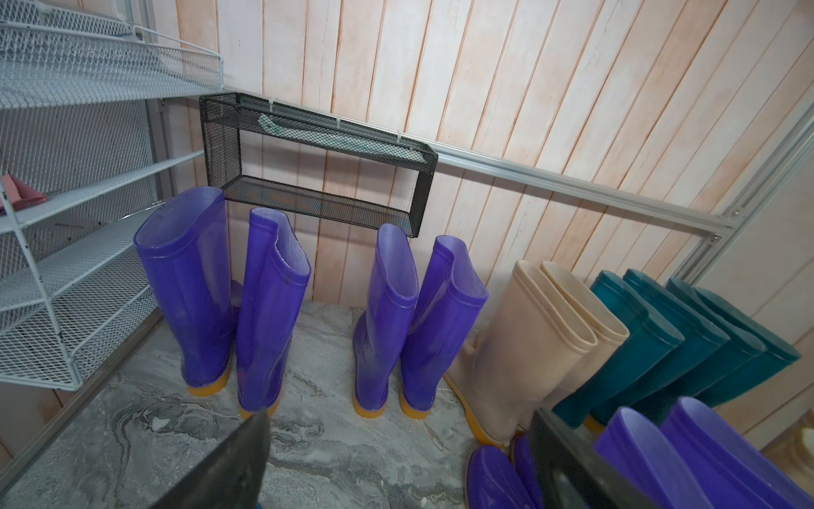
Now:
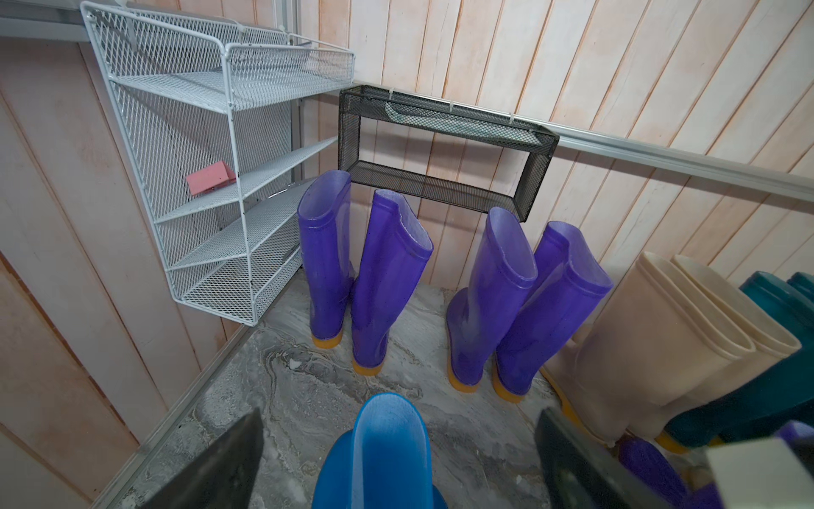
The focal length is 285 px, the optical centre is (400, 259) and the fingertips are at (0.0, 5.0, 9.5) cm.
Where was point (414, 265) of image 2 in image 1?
[291, 293]
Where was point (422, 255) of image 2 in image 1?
[298, 281]
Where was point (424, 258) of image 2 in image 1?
[300, 284]
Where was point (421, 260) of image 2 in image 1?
[298, 287]
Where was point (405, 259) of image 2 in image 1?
[281, 287]
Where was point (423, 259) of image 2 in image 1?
[299, 286]
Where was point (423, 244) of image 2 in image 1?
[298, 268]
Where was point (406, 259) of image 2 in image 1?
[282, 287]
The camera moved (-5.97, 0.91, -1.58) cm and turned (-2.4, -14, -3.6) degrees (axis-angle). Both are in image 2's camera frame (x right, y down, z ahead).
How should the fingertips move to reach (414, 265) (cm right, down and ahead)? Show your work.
In image 1: (291, 293)
Lens distortion: small
Corrected for the turn = (291, 293) rotated by (2.4, 14, 3.6) degrees = (364, 275)
Shift in x = 364 - 414 = -50 px
Pixels from centre = 364 - 400 = -36 px
Depth = (focal length * move right - pixels from centre * move ahead) / shift = (285 * (-5.97) - (-36) * (-1.58)) / (-50) = (-1701.45 - 56.88) / (-50) = -1758.33 / (-50) = 35.2 cm
Right of the camera = (x - centre x) * depth / focal length = (414 - 400) * 35.2 / 285 = 1.7 cm
Down from the camera = (y - centre y) * depth / focal length = (265 - 259) * 35.2 / 285 = 0.7 cm
From the fingertips = (right, down, depth) - fingertips = (1.7, 0.7, 35.2) - (0.0, 5.0, 9.5) = (1.7, -4.3, 25.7) cm
Between the fingers? no
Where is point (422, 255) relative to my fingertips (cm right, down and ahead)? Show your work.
In image 1: (298, 281)
Lens distortion: small
Corrected for the turn = (298, 281) rotated by (2.4, 14, 3.6) degrees = (371, 264)
Shift in x = 371 - 422 = -51 px
Pixels from centre = 371 - 400 = -29 px
Depth = (focal length * move right - pixels from centre * move ahead) / shift = (285 * (-5.97) - (-29) * (-1.58)) / (-51) = (-1701.45 - 45.82) / (-51) = -1747.27 / (-51) = 34.3 cm
Right of the camera = (x - centre x) * depth / focal length = (422 - 400) * 34.3 / 285 = 2.6 cm
Down from the camera = (y - centre y) * depth / focal length = (255 - 259) * 34.3 / 285 = -0.5 cm
From the fingertips = (right, down, depth) - fingertips = (2.6, -0.5, 34.3) - (0.0, 5.0, 9.5) = (2.6, -5.5, 24.8) cm
Between the fingers? no
